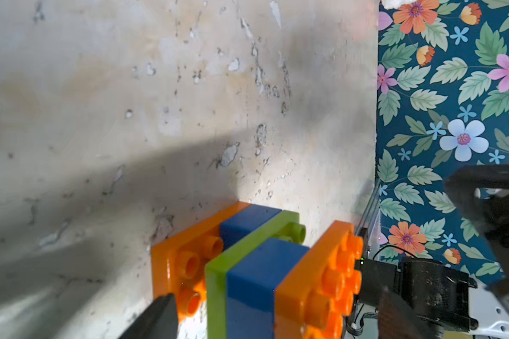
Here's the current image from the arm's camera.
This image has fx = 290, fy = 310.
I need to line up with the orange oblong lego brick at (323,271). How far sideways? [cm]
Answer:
1.5 cm to the right
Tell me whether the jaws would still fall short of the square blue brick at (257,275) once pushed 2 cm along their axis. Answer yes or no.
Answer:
no
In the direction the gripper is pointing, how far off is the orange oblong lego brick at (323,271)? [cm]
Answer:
1.4 cm
